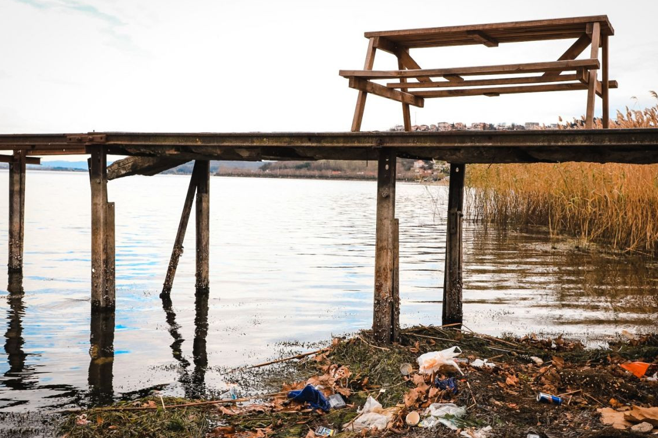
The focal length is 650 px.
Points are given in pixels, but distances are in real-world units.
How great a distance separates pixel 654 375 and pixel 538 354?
55.0 inches

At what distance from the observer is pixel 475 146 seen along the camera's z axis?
6832 millimetres

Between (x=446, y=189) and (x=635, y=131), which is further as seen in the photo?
(x=446, y=189)

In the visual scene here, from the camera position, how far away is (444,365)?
570 cm

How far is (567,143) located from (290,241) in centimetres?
1523

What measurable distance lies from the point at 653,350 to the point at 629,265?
25.2 feet

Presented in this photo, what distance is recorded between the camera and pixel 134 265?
15.6 metres

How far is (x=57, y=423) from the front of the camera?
558cm

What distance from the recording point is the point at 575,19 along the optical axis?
22.6 feet

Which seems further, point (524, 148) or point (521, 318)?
point (521, 318)

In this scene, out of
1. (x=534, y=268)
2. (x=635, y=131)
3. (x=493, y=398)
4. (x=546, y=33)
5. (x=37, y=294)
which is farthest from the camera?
(x=534, y=268)

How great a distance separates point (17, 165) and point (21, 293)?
3.21m

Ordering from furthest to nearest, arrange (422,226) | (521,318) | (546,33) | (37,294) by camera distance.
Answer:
(422,226)
(37,294)
(521,318)
(546,33)

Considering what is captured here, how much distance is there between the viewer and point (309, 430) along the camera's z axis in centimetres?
497

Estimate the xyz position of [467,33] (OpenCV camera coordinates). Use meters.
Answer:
(1.57, -2.10, 7.35)

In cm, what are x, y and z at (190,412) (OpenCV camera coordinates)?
(-117, 164, 556)

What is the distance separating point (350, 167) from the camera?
70.6 m

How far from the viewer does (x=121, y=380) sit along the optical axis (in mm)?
6927

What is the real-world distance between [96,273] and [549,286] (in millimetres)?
8116

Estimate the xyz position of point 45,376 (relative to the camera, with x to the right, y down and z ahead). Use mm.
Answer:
(-3062, 1703, 7097)

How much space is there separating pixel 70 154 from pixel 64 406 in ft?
26.5

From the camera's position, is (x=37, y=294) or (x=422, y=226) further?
(x=422, y=226)

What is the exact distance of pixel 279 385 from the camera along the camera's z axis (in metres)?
6.40
